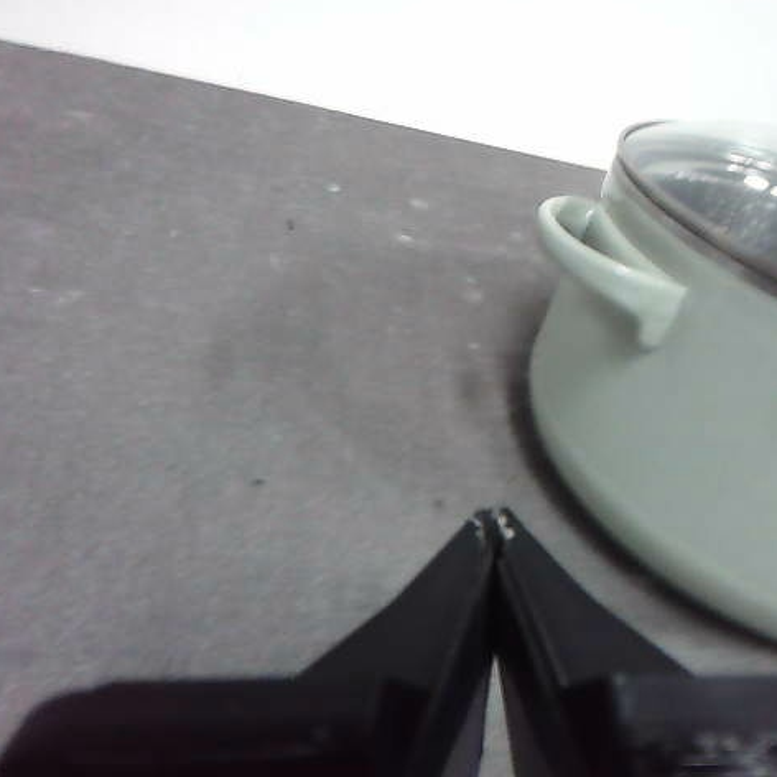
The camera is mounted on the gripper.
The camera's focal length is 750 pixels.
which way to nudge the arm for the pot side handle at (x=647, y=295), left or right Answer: Right
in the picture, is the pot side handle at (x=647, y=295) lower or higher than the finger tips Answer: Higher
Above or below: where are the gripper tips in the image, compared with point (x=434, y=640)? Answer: Above
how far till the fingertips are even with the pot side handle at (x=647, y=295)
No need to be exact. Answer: Approximately 13 cm
